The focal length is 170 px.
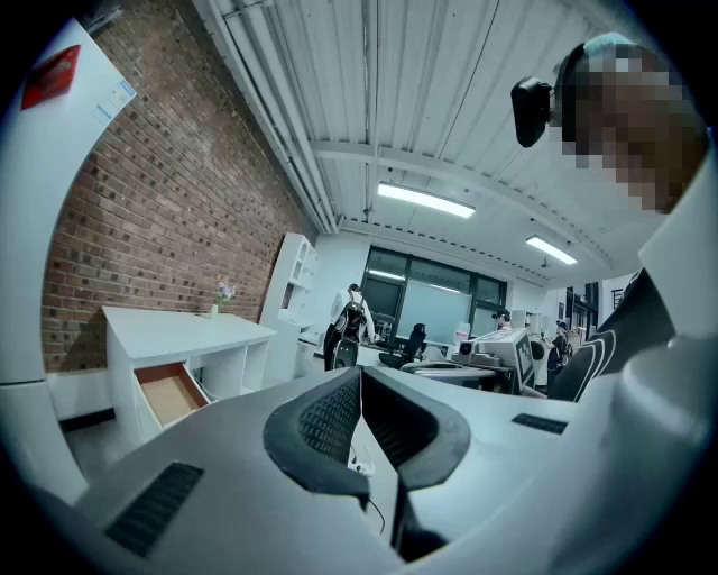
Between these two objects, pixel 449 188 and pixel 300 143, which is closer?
pixel 300 143

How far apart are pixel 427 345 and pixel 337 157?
12.056ft

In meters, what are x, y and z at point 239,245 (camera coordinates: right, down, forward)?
(-1.300, -0.419, 1.585)

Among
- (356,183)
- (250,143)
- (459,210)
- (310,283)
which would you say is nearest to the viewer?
(250,143)

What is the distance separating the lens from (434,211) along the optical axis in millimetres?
2750

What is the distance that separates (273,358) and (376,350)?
77.89 inches

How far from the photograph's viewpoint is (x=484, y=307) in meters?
3.740

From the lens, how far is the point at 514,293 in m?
3.415

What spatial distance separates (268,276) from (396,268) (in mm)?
2730

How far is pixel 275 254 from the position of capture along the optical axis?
7.650 feet

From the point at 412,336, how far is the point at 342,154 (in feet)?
10.125

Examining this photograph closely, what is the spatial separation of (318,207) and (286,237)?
0.794 m

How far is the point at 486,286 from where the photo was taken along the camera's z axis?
383.8 centimetres

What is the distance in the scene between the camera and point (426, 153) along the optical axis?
5.444 ft

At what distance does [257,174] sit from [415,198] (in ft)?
6.202

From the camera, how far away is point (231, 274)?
156.3 centimetres

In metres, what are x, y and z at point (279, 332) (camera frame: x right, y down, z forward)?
(-1.085, 0.662, 2.127)

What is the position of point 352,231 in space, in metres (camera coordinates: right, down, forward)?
(-0.164, -1.189, 3.755)

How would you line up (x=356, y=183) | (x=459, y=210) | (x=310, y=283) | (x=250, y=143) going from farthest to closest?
(x=310, y=283)
(x=356, y=183)
(x=459, y=210)
(x=250, y=143)

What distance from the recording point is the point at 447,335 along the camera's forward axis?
3.624 metres

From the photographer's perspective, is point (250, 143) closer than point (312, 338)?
Yes

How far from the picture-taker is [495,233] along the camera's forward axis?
2682 mm

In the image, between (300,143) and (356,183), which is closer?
(300,143)
